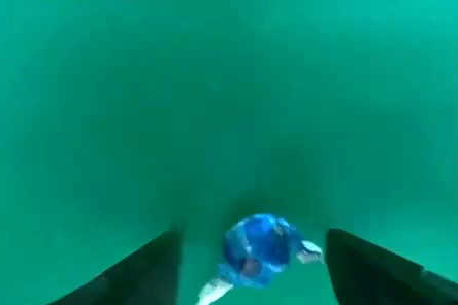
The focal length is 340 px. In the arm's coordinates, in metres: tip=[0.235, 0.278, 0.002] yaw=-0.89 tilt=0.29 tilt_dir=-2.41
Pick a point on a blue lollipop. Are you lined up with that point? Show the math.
Blue lollipop: pixel (257, 247)
Spot straight below the gripper: (259, 243)
Offset right in the picture ~ -0.002 m
Offset up in the picture ~ 0.005 m
Picture right, in the arm's axes = (cos(yaw), sin(yaw)) = (cos(-0.89), sin(-0.89)) = (0.629, -0.777)
Picture up, in the arm's axes = (-sin(yaw), cos(yaw)) = (0.777, 0.629)
Move = offset right * picture right + offset up * picture up = -0.002 * (0.629, -0.777) + 0.005 * (0.777, 0.629) = (0.003, 0.005) m
Target = tip + move = (0.235, 0.278) + (0.003, 0.005) = (0.238, 0.283) m
Length of the move = sqrt(0.003**2 + 0.005**2) = 0.006 m
Lined up (within 0.02 m)? 0.006 < 0.02, so yes
